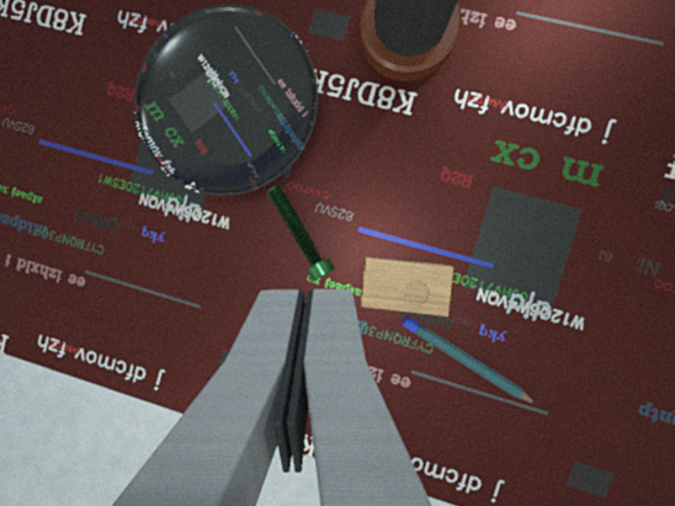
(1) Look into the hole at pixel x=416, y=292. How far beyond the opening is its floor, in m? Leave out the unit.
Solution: 0.003
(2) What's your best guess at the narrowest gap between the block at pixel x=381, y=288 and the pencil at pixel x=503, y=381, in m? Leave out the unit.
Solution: 0.010
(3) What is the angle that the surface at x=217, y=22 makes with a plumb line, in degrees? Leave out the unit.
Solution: 62
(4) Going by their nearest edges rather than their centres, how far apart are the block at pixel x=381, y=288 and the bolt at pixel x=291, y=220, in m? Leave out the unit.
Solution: 0.028
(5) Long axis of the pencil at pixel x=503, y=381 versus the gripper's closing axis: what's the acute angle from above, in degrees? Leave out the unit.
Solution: 33
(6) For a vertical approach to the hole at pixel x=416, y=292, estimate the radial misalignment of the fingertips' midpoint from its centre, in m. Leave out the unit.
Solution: 0.065
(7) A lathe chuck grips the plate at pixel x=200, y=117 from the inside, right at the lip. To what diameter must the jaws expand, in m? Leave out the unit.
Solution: 0.175
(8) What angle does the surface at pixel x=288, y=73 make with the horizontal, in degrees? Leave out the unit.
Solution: 21
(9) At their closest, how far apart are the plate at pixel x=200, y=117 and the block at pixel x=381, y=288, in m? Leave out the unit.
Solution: 0.109
